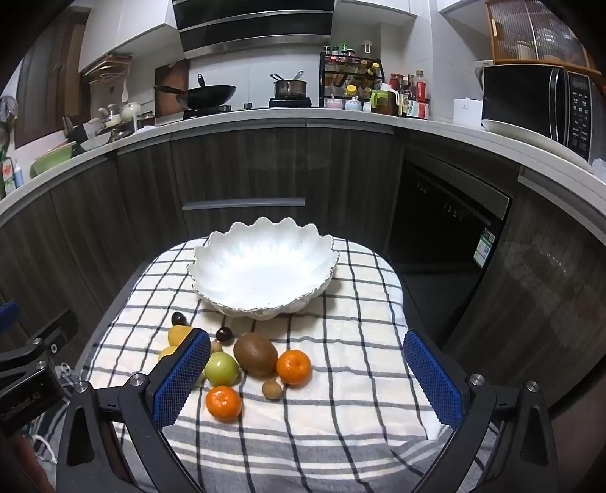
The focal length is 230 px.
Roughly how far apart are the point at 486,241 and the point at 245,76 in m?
1.494

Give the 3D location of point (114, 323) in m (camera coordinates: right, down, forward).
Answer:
(-0.386, 0.124, 0.340)

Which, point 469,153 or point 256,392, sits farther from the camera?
point 469,153

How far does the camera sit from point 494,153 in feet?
1.087

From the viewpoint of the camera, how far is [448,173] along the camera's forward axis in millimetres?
533

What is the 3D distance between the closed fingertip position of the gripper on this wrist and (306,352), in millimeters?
228

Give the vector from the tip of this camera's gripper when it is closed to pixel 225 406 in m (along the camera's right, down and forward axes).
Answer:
(-0.097, 0.134, 0.097)

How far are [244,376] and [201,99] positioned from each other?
1.182 metres

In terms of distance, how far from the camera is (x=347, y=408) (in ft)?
0.846

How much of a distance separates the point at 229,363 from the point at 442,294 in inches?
24.04

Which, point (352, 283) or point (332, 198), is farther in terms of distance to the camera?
point (332, 198)

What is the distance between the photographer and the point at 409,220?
0.836 metres

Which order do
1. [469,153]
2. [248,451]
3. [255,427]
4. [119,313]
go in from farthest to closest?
[469,153] > [119,313] > [255,427] > [248,451]

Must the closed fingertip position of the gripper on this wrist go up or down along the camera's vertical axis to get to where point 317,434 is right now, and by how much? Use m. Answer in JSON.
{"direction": "down", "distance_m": 0.173}

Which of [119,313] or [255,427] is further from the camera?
[119,313]

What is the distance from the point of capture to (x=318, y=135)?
0.827 m

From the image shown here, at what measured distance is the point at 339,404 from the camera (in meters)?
0.263

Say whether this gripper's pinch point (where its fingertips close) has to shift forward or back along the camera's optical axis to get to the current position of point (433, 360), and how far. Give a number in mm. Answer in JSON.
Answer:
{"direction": "back", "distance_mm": 52}

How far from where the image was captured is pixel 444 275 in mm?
603

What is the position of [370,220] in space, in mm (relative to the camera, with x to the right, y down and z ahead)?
(293, -189, 1045)

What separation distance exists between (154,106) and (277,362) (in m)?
1.749

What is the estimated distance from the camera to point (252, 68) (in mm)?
1040

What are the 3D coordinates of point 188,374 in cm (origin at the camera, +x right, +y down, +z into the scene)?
(-4.9, 4.7, 8.0)

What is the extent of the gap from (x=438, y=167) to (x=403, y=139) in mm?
304

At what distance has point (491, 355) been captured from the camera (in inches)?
14.20

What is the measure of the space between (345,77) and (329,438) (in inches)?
57.36

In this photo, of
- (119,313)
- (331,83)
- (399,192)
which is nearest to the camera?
(119,313)
